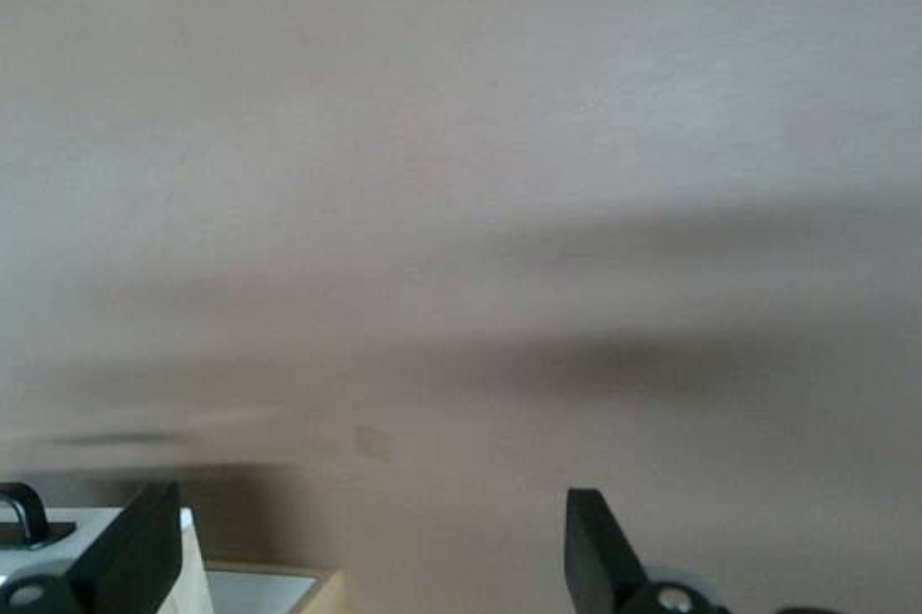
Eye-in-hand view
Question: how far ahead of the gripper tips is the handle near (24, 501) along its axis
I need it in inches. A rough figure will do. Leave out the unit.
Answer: 9

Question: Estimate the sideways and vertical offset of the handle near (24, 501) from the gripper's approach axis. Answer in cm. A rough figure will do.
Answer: left by 23, then down by 11

